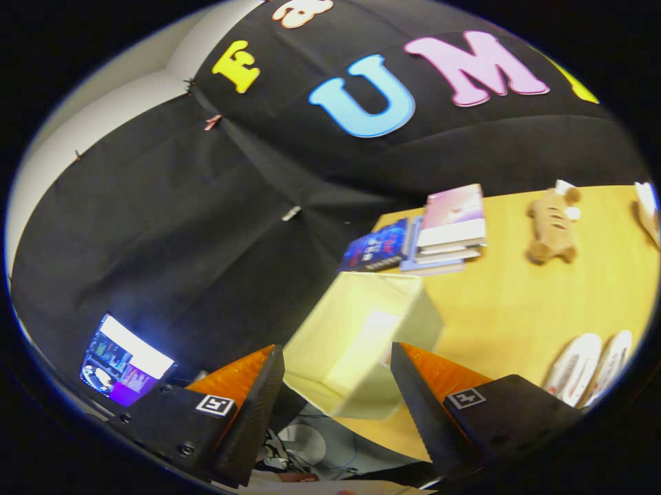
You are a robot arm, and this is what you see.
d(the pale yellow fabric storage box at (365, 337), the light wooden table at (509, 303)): 34 centimeters
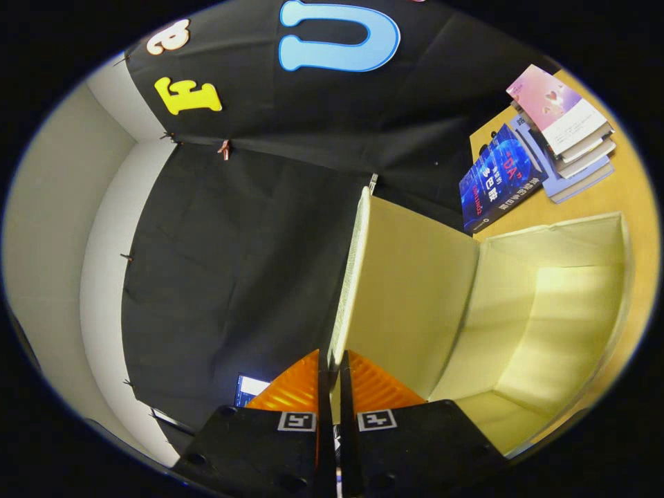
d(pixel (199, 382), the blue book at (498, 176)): 159 centimeters
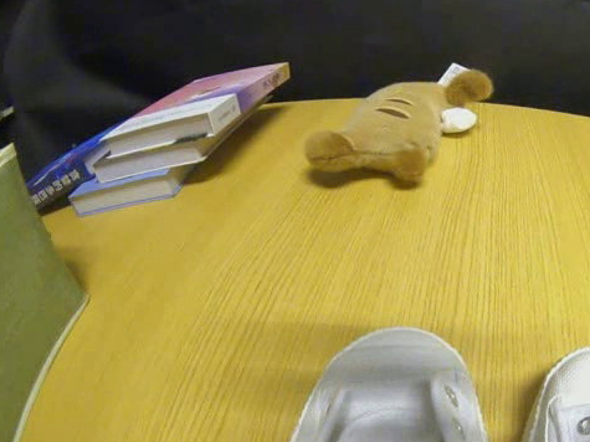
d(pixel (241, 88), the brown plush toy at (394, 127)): 21 centimeters
